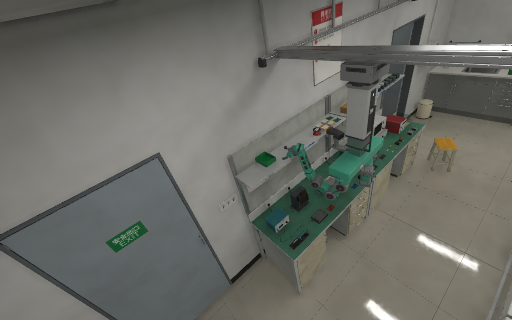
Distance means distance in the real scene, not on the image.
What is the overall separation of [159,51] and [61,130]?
2.397 feet

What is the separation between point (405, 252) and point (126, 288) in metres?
3.076

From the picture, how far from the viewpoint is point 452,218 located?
2.964m

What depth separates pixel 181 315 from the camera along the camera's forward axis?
95.56 inches

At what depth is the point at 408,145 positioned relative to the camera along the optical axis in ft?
10.774

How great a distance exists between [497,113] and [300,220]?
4735 millimetres

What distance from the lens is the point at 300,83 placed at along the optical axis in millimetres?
2343

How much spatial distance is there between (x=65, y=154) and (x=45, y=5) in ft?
2.533

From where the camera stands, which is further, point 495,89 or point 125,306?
point 495,89

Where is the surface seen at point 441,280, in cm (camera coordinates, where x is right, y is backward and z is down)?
(204.4, -243.0, 132.8)

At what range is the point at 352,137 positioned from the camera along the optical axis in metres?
1.753

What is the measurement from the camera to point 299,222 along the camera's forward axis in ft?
8.022

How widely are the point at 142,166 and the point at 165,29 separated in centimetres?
92.3

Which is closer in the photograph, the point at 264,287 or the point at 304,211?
the point at 304,211

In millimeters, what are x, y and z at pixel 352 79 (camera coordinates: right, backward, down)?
(643, -1470, -536)

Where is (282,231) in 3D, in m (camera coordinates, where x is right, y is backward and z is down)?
(0.288, -2.397, 0.777)

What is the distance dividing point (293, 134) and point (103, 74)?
6.015 feet

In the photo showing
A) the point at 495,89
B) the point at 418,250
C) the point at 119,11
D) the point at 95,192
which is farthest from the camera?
the point at 495,89

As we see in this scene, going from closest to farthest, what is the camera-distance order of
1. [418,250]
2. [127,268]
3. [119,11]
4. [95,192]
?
1. [119,11]
2. [95,192]
3. [127,268]
4. [418,250]

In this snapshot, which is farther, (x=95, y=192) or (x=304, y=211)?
(x=304, y=211)

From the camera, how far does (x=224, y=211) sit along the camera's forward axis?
2.297 m

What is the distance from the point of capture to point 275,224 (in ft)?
7.645

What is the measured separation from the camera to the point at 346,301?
2.450 meters
